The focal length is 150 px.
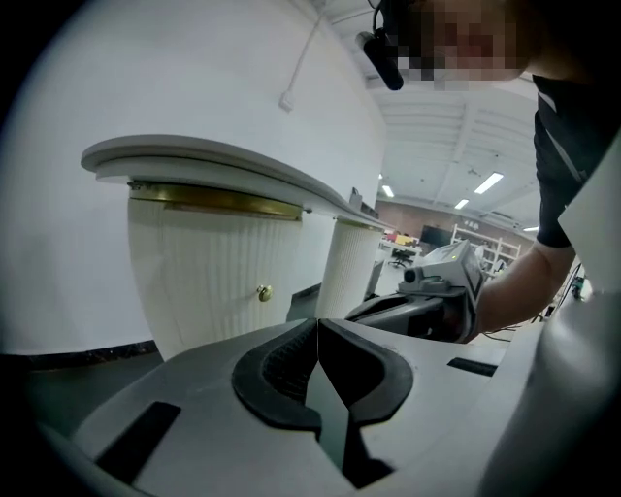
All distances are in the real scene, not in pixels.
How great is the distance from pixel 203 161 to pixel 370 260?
2.685 ft

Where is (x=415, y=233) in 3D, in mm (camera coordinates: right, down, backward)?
(4092, -615, -5118)

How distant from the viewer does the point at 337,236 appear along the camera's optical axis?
2.601 feet

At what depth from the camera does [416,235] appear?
5103mm

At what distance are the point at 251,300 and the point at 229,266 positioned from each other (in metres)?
0.070

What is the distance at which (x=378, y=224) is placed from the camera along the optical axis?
623 mm

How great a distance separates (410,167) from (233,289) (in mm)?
4338

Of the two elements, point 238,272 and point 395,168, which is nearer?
point 238,272

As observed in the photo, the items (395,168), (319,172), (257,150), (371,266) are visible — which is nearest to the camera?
(257,150)

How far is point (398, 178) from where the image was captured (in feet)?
12.674

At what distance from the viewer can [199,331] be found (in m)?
0.172

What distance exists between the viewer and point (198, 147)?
7.1 centimetres

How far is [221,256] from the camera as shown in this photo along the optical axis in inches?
6.46

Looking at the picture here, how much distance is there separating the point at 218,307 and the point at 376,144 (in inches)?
96.39

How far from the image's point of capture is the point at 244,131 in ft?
1.707

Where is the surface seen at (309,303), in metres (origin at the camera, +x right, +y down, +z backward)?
(-0.031, 0.477, -1.238)

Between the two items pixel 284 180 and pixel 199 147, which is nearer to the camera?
pixel 199 147

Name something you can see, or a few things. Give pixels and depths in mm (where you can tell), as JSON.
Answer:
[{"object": "drawer", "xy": [210, 277], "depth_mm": 161}, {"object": "brass strip", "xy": [213, 201]}]
